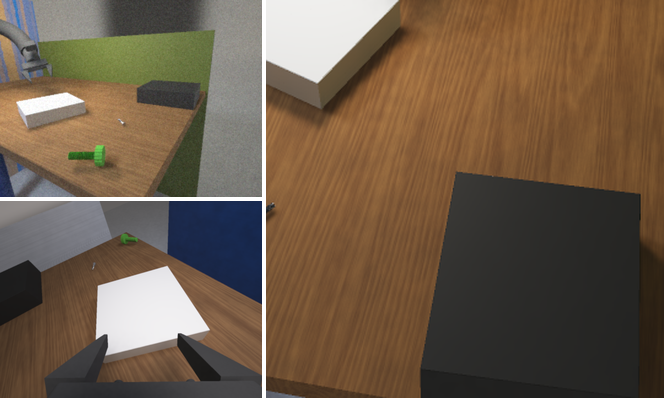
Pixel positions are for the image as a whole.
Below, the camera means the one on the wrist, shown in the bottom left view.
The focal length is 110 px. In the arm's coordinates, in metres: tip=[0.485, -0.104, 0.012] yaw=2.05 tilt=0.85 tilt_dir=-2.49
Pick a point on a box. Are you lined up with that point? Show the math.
Box: pixel (145, 314)
Spot straight below the gripper: (151, 361)
Error right in the picture: about 0.002 m
Error up in the picture: about 0.068 m
Picture right, in the arm's axes = (cos(yaw), sin(yaw)) = (cos(2.05), sin(2.05)) = (-0.461, 0.887)
Picture up, in the arm's axes = (-sin(yaw), cos(yaw)) = (-0.887, -0.461)
Move = error right * picture right + error up * picture up = 0.002 * (-0.461, 0.887) + 0.068 * (-0.887, -0.461) = (-0.061, -0.030) m
Target = tip + move = (0.485, -0.104) + (-0.061, -0.030) = (0.424, -0.134) m
Distance to move = sqrt((-0.061)^2 + (-0.030)^2) = 0.068 m
Lined up (within 0.02 m)? 0.068 >= 0.02, so no
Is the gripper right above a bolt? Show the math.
Bolt: pixel (94, 266)
Spot straight below the gripper: (151, 361)
Error right in the picture: about -0.172 m
Error up in the picture: about 0.325 m
Picture right, in the arm's axes = (cos(yaw), sin(yaw)) = (cos(2.05), sin(2.05)) = (-0.461, 0.887)
Picture up, in the arm's axes = (-sin(yaw), cos(yaw)) = (-0.887, -0.461)
Move = error right * picture right + error up * picture up = -0.172 * (-0.461, 0.887) + 0.325 * (-0.887, -0.461) = (-0.209, -0.302) m
Target = tip + move = (0.485, -0.104) + (-0.209, -0.302) = (0.276, -0.406) m
Distance to move = sqrt((-0.209)^2 + (-0.302)^2) = 0.367 m
Lined up (within 0.02 m)? 0.367 >= 0.02, so no
